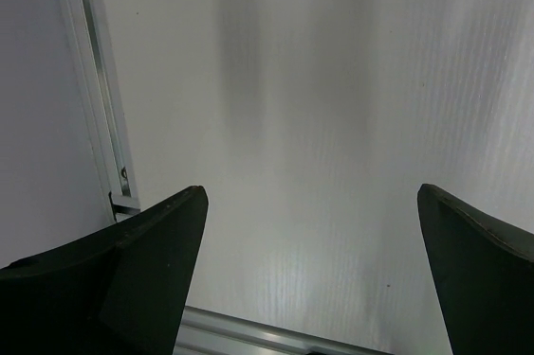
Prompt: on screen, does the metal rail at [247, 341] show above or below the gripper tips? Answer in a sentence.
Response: In the frame, the metal rail at [247, 341] is below the gripper tips.

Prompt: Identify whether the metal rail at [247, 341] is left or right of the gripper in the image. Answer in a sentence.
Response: To line up with the metal rail at [247, 341], the gripper must shift left.

